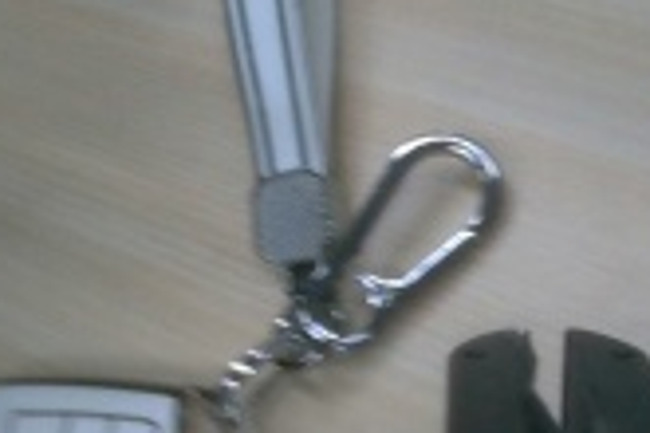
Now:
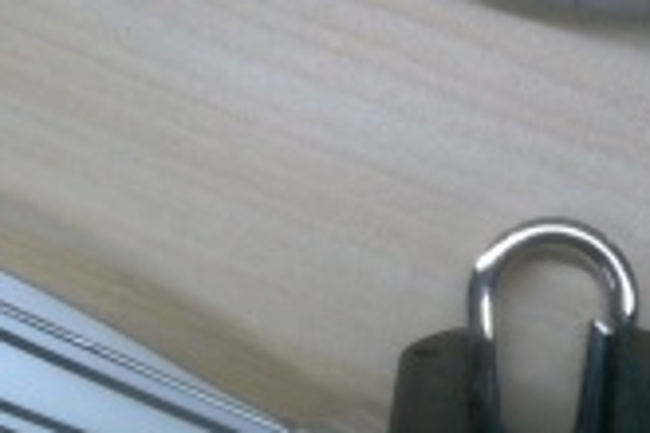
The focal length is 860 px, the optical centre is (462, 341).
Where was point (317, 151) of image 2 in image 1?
out of view
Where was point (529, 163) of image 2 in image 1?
out of view
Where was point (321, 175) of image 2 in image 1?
out of view
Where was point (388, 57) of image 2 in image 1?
out of view
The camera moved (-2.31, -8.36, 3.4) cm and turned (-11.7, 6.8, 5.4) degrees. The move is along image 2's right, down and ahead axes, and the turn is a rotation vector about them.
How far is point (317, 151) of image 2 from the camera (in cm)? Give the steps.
Same point in image 1: out of view, so can't triangulate
Depth by eye ≈ 12.4 cm
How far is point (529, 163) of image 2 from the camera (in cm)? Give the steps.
Same point in image 1: out of view, so can't triangulate
Depth by eye ≈ 11.8 cm
